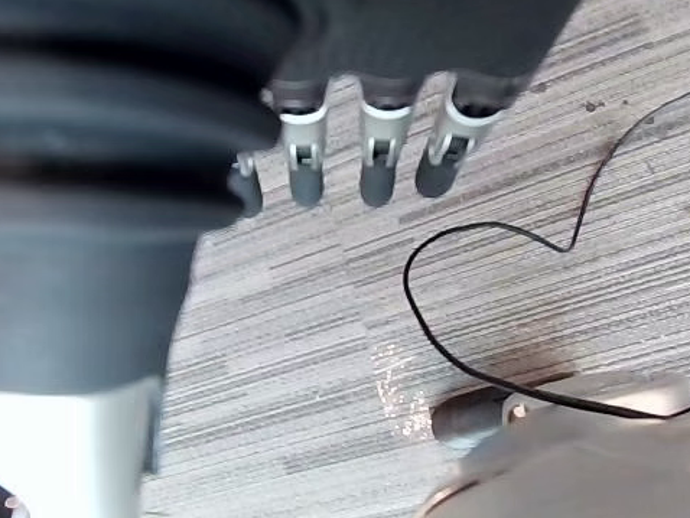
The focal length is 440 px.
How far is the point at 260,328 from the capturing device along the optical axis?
59.9 cm

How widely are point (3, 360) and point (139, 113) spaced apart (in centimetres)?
4.9

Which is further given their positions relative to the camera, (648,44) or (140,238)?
(648,44)

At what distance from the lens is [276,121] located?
64 mm

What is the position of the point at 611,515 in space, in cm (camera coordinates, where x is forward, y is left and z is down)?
(14.8, -9.1, 8.8)

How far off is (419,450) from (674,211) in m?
0.404

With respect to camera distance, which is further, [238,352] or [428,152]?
[238,352]

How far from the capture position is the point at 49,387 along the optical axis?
2.49 inches

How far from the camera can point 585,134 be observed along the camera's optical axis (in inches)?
22.64

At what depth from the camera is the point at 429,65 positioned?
0.079 metres

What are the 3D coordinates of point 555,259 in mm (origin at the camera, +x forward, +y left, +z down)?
(549, -250, 2)

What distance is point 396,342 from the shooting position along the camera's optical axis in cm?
56.3

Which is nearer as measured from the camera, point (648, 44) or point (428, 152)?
point (428, 152)

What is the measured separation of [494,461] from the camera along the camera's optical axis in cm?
23.2

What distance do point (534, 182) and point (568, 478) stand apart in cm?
45.8

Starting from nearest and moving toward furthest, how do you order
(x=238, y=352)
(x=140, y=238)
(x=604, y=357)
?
(x=140, y=238) → (x=604, y=357) → (x=238, y=352)

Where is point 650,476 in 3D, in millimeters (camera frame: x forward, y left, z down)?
(160, -111, 80)

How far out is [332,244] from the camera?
1.995 ft

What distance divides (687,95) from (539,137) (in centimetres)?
16.6

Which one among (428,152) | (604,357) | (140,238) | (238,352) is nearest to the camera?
(140,238)

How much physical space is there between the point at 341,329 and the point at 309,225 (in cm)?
15.4

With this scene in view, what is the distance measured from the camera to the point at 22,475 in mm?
74

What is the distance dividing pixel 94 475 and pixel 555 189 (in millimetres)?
588
